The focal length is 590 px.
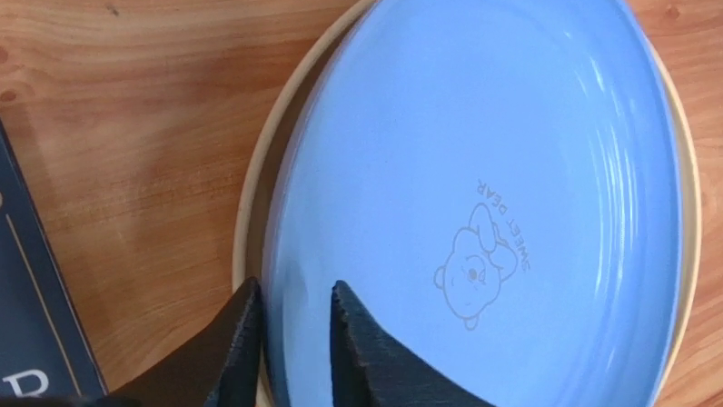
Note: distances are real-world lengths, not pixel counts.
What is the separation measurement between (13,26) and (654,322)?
0.247 m

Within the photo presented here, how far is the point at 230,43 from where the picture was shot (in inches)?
7.18

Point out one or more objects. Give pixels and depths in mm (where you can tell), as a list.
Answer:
- tan plate (249, 207)
- light blue plate (501, 227): 212 mm

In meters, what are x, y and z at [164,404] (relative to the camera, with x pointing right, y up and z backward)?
(-0.024, -0.025, -0.070)

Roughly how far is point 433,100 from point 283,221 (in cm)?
7.1

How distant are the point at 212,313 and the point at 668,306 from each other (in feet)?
0.581

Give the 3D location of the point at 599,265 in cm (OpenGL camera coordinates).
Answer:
(9.1, -2.4, -23.9)

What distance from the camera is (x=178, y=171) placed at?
177 mm

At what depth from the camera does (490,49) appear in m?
0.195

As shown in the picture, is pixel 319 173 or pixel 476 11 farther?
pixel 476 11

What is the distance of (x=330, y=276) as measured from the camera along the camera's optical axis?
0.536 feet

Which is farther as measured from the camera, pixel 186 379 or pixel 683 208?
pixel 683 208

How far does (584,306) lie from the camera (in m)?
0.236

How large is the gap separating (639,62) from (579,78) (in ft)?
0.083

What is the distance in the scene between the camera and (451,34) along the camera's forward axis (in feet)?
0.608

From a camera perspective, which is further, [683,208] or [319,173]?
[683,208]

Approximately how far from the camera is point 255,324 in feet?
0.381

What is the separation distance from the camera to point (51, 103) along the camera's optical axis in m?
0.158
